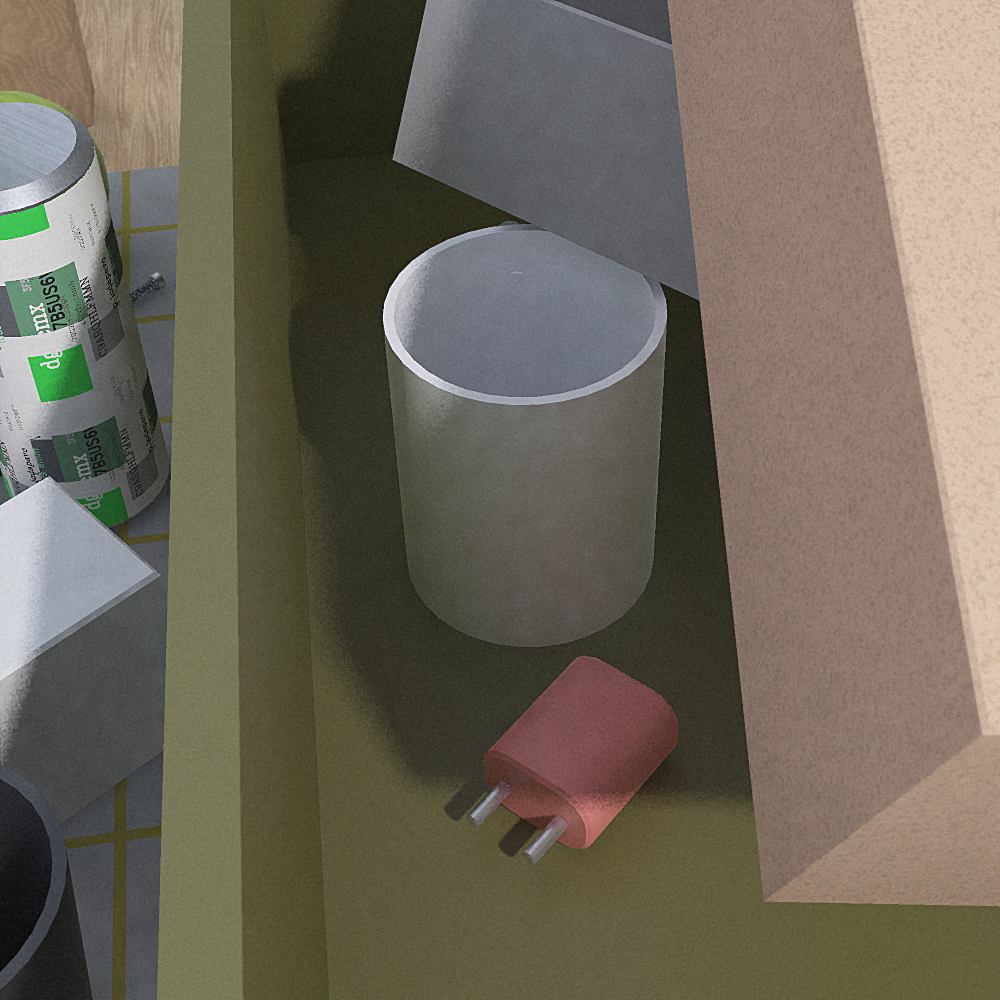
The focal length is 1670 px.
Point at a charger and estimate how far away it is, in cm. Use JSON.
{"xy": [578, 755], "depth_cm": 44.6}
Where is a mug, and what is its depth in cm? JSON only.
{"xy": [526, 473], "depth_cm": 45.2}
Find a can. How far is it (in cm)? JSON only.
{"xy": [69, 327], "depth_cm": 48.5}
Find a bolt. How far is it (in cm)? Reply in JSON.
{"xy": [148, 287], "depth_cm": 63.0}
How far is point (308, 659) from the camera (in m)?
0.488
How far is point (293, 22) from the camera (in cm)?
64.2
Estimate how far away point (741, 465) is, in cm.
31.3
